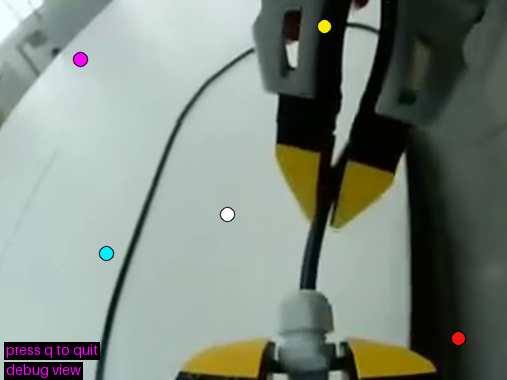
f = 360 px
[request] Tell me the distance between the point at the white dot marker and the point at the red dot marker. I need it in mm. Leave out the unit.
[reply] 208
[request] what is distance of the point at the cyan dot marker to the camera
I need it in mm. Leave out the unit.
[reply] 352
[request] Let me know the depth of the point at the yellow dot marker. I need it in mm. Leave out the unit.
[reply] 116
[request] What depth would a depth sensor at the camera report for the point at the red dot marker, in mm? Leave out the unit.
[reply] 176
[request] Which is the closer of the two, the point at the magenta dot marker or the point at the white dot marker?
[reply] point at the white dot marker
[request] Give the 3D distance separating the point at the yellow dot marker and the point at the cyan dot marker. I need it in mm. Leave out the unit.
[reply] 322
